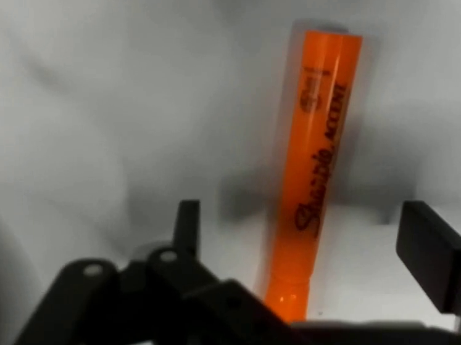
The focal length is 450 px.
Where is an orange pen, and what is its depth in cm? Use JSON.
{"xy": [331, 49], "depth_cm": 14.6}
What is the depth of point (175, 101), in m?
0.166
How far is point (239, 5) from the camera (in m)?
0.156
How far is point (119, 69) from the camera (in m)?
0.162
